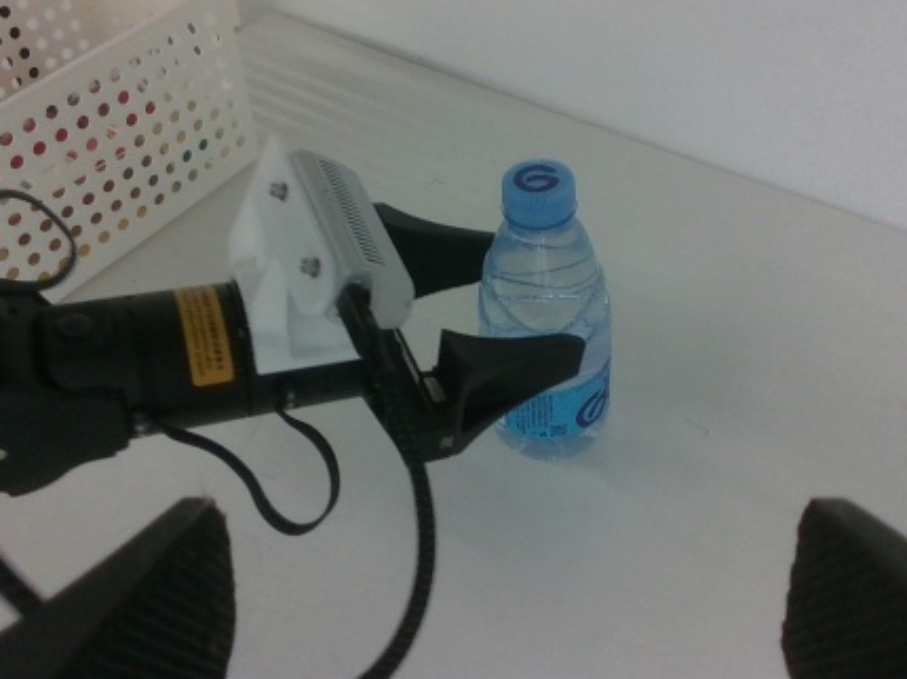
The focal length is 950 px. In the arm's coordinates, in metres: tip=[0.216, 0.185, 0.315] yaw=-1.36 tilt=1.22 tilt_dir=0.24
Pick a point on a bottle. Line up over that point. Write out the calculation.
Bottle: at (543, 287)
Where the gripper would land: below the picture
Error right in the picture ≈ 0.014 m
Error up in the picture ≈ 0.259 m
Picture right, in the arm's axes = (cos(yaw), sin(yaw)) = (cos(-1.36), sin(-1.36)) = (0.209, -0.978)
Picture up, in the arm's axes = (-sin(yaw), cos(yaw)) = (0.978, 0.209)
Move = error right · picture right + error up · picture up = 0.014 · (0.209, -0.978) + 0.259 · (0.978, 0.209) = (0.256, 0.040) m
New position = tip + move = (0.216, 0.185) + (0.256, 0.040) = (0.472, 0.225) m
Distance to move = √(0.256² + 0.040²) = 0.259 m
Lined up to begin with (within 0.02 m)? 0.259 ≥ 0.02, so no
